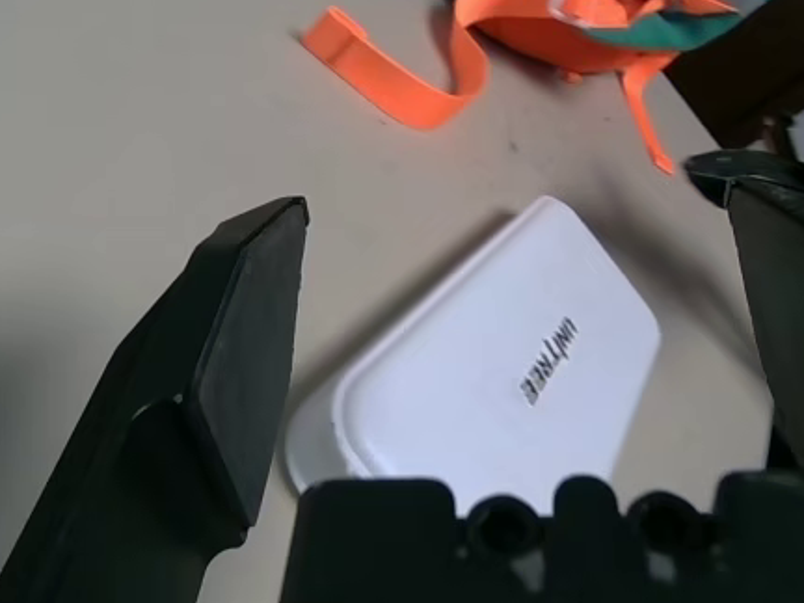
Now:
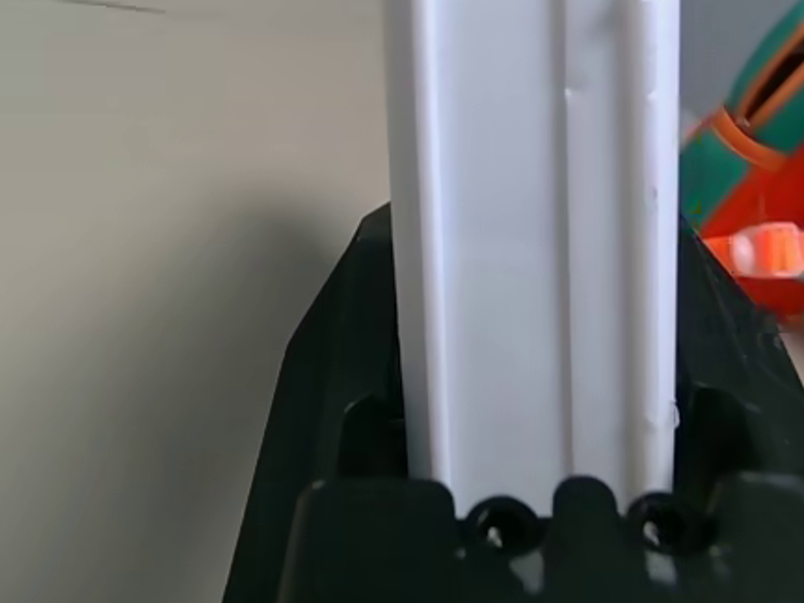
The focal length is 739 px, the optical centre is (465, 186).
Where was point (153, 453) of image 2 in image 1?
out of view
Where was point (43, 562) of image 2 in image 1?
out of view
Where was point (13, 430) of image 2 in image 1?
out of view
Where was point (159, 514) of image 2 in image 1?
out of view
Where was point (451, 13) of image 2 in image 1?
out of view
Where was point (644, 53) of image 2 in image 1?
moved
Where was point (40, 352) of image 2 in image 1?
out of view
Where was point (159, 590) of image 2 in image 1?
out of view
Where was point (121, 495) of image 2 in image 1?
out of view
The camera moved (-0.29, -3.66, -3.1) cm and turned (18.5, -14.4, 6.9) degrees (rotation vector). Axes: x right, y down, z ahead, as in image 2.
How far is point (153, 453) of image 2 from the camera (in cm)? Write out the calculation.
Same point in image 1: out of view, so can't triangulate
Depth by eye ≈ 22.4 cm
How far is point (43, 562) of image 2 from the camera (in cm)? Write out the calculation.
Same point in image 1: out of view, so can't triangulate
Depth by eye ≈ 18.5 cm
